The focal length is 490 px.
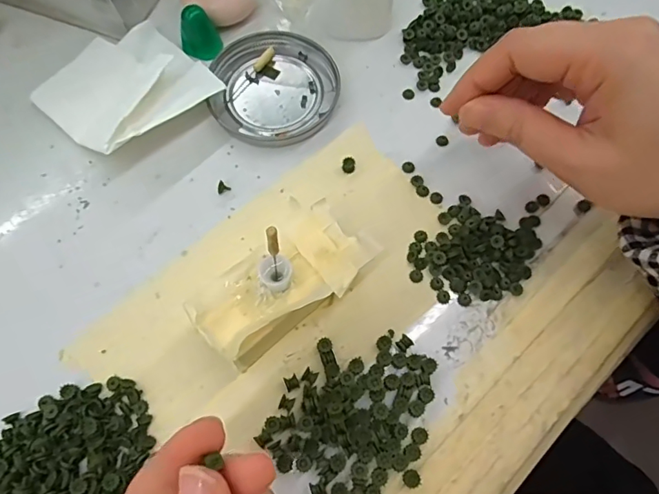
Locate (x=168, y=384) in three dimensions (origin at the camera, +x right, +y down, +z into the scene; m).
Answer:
(-0.080, 0.068, 0.244)

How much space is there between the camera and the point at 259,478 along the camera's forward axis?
0.147m

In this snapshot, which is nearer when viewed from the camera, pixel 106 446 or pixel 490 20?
pixel 106 446

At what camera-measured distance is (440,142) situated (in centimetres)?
29.2

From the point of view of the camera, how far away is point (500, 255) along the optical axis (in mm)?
264

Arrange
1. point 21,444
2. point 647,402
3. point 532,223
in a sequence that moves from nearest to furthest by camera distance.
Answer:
point 21,444
point 532,223
point 647,402

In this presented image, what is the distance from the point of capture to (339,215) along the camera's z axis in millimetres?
275

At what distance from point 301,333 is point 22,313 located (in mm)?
145

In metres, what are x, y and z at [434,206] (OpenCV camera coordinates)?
(0.060, -0.023, 0.278)

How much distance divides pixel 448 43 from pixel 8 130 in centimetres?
27.3

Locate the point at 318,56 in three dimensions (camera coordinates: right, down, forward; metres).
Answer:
(-0.007, -0.121, 0.313)

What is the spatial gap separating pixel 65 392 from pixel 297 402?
111mm

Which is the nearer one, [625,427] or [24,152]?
[24,152]

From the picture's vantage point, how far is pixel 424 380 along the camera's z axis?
24.0 cm

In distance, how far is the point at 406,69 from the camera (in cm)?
31.1

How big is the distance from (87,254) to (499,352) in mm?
224

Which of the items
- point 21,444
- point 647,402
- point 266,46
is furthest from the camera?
point 647,402

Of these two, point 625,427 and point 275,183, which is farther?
point 625,427

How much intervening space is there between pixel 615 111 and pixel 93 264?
257 millimetres

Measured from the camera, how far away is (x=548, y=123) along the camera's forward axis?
0.217 m

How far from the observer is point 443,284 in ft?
0.857

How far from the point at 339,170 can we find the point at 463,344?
118 millimetres

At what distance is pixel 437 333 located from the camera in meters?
0.253
